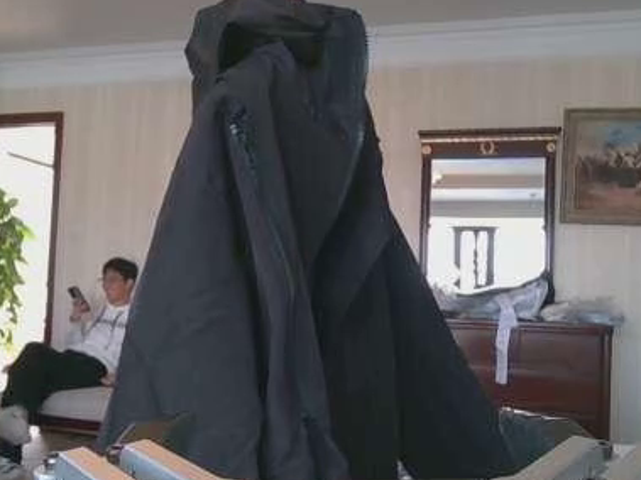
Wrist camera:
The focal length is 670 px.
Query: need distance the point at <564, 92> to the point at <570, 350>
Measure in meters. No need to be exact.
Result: ~1.45 meters
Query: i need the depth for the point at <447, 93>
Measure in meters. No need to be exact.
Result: ~3.81 meters
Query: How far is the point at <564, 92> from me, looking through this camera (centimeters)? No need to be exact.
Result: ~365 centimeters
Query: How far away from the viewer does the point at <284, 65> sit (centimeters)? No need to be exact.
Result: ~56 centimeters
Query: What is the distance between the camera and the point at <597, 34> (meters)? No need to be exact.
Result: ~3.62 meters
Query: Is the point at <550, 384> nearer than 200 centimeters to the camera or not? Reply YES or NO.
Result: NO
